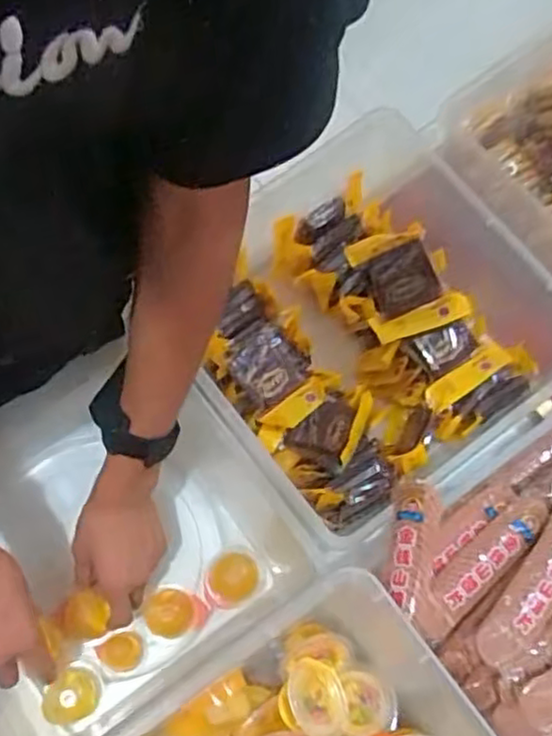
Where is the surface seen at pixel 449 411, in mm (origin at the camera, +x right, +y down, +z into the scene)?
(156, 44, 640)

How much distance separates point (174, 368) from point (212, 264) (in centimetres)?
7.5

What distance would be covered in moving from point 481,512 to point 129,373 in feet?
0.951

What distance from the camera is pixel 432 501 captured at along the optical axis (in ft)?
1.638

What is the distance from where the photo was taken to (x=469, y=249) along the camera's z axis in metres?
0.719

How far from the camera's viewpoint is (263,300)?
665 millimetres

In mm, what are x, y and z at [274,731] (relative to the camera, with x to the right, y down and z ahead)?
(0, 266, 453)

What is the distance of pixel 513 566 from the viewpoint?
494mm

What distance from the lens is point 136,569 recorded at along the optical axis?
534 mm

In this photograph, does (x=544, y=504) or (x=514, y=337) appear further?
(x=514, y=337)

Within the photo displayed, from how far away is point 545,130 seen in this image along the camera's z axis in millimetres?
776

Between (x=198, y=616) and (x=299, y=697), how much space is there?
0.191 metres

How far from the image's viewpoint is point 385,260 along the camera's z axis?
0.673 metres

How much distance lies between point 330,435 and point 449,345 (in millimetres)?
142

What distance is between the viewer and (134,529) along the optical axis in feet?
1.699

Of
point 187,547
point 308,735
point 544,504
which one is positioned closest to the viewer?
point 308,735

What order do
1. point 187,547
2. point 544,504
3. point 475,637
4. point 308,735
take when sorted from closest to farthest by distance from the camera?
point 308,735 → point 475,637 → point 544,504 → point 187,547

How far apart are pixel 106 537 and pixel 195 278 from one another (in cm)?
22.5

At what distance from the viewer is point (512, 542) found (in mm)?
508

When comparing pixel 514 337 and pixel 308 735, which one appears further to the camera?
pixel 514 337

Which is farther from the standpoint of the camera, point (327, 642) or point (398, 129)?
point (398, 129)

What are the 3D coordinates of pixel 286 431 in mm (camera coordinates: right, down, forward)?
(8, 60, 608)

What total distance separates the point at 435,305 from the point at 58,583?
1.471 ft
